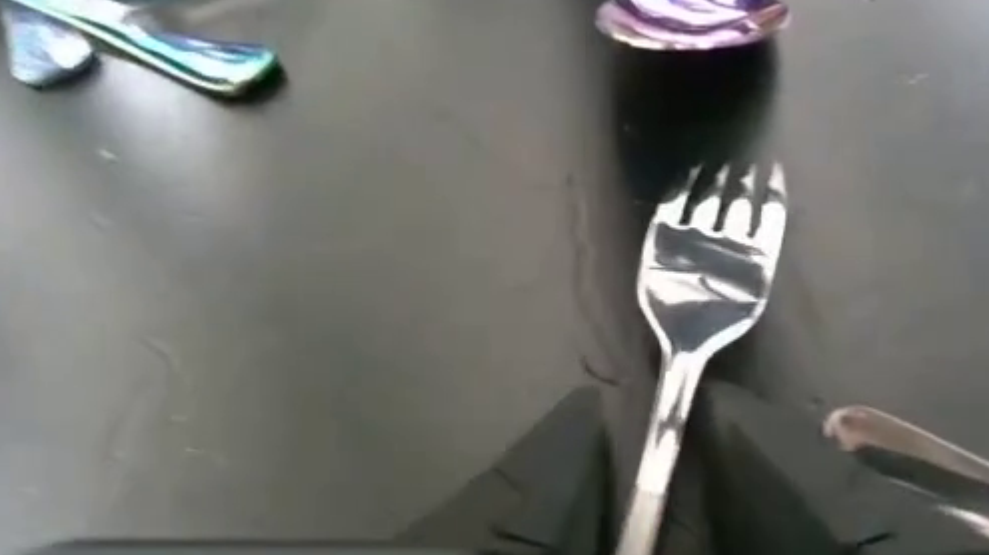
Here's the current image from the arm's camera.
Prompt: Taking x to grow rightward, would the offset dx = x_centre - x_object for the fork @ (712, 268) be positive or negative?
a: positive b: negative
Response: b

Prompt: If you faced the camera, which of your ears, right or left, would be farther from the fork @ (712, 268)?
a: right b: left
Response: a

